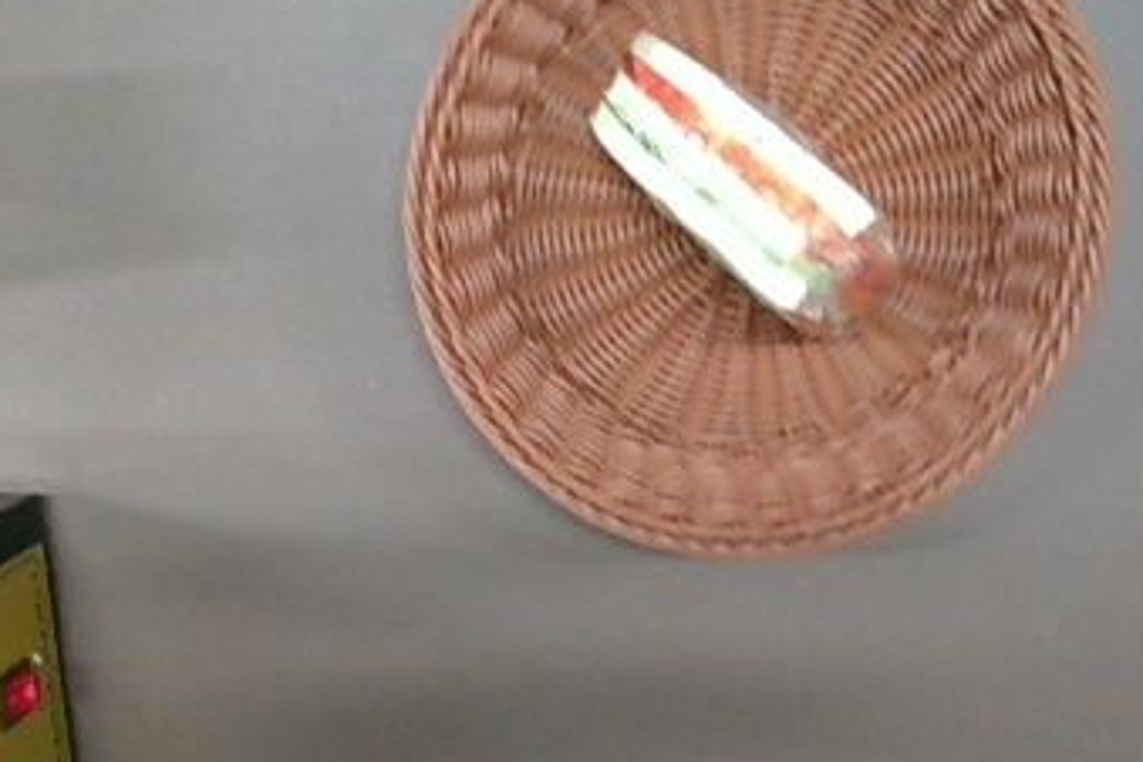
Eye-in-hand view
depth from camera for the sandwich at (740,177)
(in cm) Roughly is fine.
50 cm
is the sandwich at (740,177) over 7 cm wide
nope
